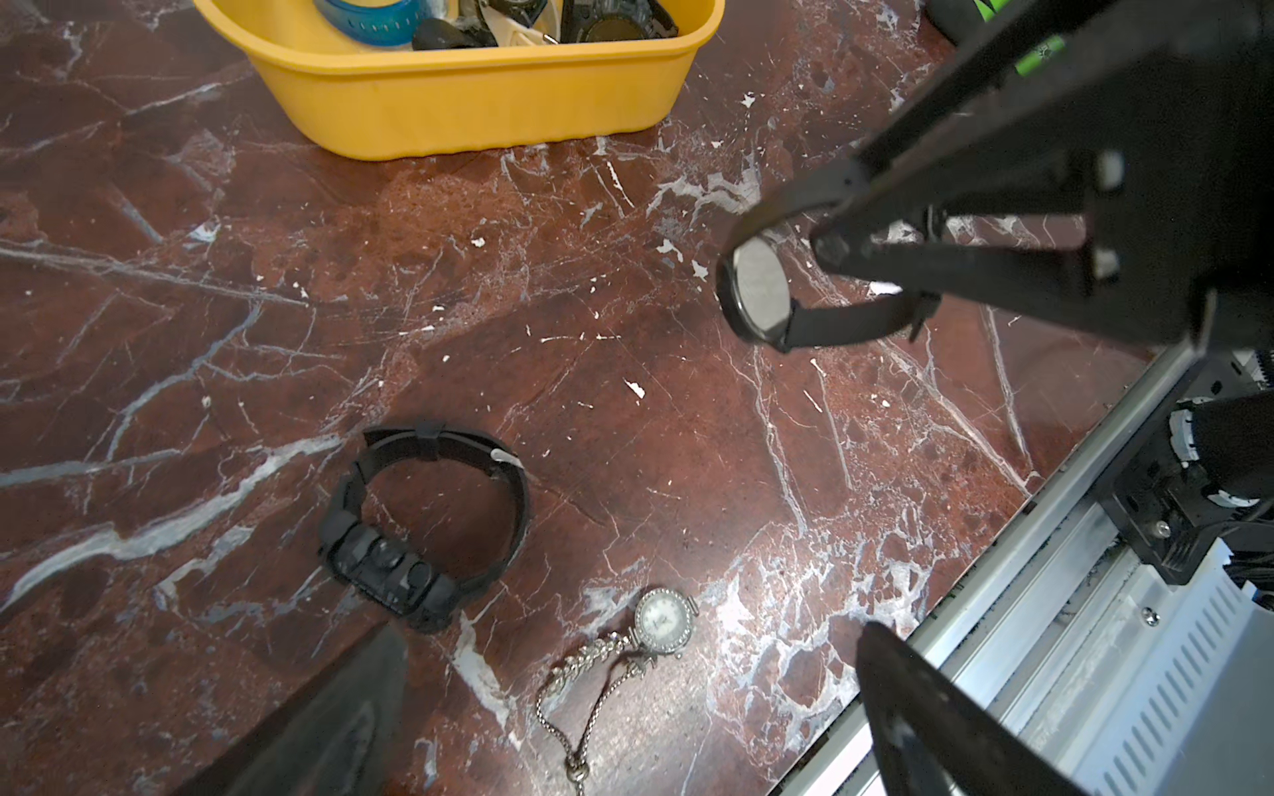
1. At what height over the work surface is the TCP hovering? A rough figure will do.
0.12 m
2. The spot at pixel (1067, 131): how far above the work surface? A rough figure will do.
0.18 m
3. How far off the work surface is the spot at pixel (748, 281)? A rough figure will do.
0.09 m
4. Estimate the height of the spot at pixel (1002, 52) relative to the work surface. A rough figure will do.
0.16 m
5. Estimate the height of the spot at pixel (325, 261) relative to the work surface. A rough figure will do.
0.00 m
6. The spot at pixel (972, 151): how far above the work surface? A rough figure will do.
0.16 m
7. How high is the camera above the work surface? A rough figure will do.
0.22 m
